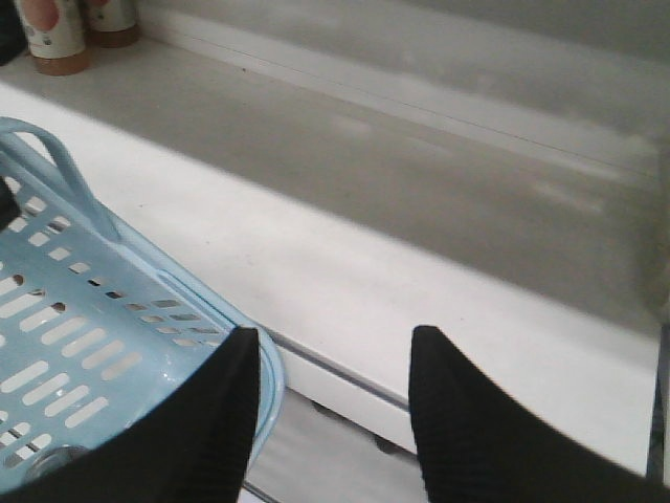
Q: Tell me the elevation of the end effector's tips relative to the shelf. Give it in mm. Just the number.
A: 191
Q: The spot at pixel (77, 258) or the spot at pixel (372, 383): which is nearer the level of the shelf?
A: spot at pixel (372, 383)
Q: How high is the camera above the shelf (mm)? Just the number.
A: 292
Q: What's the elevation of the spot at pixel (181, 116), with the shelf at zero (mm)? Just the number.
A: 0
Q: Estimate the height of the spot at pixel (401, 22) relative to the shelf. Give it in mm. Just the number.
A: 108
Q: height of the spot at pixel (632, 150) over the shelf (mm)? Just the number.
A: 42
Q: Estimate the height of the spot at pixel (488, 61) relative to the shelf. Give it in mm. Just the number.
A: 91
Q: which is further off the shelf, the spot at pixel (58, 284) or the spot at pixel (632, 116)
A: spot at pixel (632, 116)
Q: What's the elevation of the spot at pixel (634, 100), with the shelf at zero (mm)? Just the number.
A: 90
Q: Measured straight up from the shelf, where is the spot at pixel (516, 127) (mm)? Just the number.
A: 32
